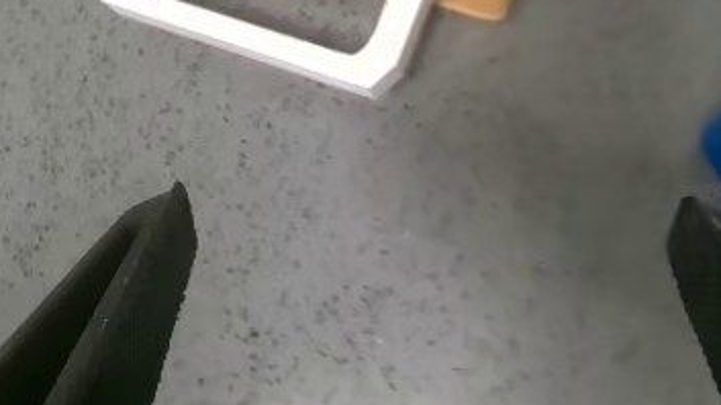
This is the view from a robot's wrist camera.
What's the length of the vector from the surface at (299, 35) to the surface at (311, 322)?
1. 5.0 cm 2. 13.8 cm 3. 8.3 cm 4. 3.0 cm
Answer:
2
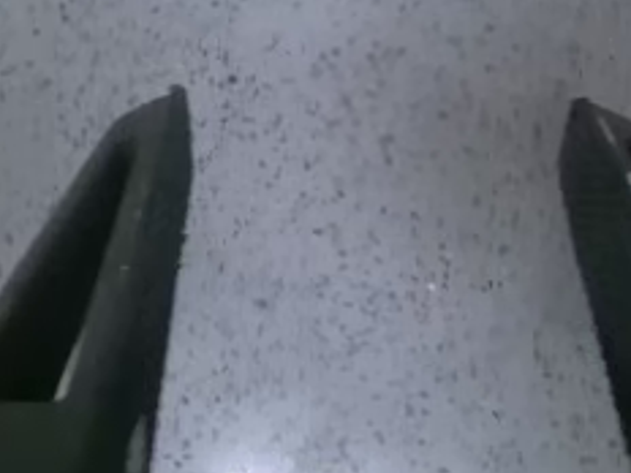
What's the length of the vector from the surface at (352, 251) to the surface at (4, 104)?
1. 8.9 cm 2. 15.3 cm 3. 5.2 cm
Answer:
2
